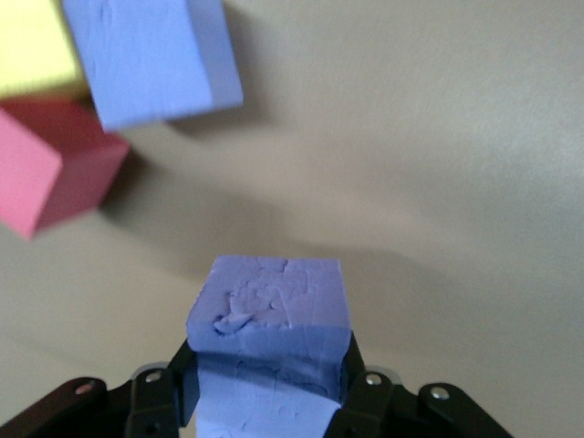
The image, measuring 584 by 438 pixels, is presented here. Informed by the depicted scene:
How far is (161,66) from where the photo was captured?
0.163 meters

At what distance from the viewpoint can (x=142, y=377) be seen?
0.374 ft

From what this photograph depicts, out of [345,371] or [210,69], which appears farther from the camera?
[210,69]

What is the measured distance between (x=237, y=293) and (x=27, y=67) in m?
0.147

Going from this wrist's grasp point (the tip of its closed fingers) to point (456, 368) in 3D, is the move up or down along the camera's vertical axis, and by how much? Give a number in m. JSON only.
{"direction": "down", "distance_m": 0.049}

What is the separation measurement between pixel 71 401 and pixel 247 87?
0.181 metres

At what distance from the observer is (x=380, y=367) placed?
276 mm

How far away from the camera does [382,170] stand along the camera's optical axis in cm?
22.4

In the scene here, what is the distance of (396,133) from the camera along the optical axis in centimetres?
21.5

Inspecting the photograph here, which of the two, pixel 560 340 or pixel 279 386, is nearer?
pixel 279 386

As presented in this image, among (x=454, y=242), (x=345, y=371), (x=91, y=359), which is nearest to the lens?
(x=345, y=371)

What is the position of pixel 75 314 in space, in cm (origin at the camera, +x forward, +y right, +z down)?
(29.7, -18.6, 7.7)

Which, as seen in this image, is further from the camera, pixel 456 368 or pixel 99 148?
pixel 456 368

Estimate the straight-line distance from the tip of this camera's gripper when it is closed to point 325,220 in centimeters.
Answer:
10.4

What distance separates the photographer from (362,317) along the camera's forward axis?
0.861 feet

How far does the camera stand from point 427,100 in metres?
0.207

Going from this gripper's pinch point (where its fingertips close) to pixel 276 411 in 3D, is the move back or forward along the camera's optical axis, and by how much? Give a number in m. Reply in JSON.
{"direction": "back", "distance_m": 0.026}

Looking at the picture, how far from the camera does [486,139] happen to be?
0.210 m

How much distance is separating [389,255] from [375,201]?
0.040 m

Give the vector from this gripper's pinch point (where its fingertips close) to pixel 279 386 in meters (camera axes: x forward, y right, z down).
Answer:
(-0.030, 0.005, 0.000)

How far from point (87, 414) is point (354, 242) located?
179mm

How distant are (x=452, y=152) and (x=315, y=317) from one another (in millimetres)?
145

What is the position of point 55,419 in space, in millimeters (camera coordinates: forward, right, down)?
(92, -63, 52)

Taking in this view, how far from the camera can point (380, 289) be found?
0.253 metres

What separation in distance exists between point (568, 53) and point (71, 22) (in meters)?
0.252

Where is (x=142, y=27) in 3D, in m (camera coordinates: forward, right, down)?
(0.158, -0.069, -0.088)

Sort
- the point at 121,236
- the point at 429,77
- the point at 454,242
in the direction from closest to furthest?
the point at 429,77 < the point at 454,242 < the point at 121,236
